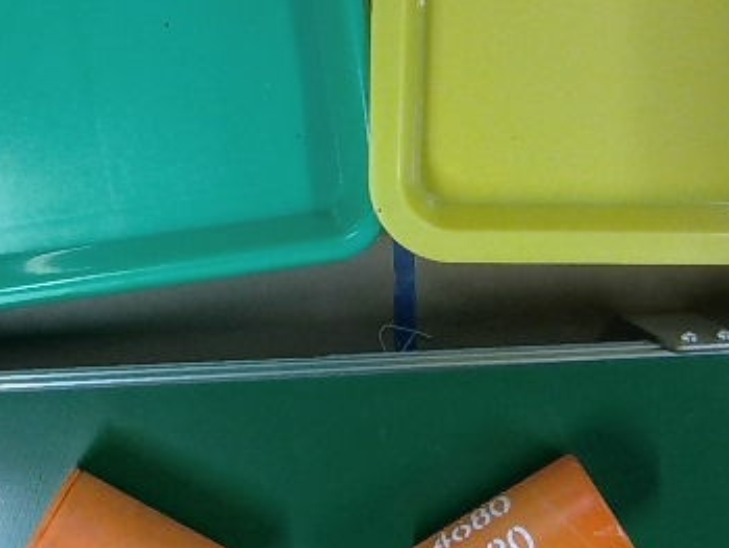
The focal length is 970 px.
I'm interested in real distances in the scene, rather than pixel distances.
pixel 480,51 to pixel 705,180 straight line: 119 mm
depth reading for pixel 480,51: 430 mm
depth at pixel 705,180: 446 mm
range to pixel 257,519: 392 mm
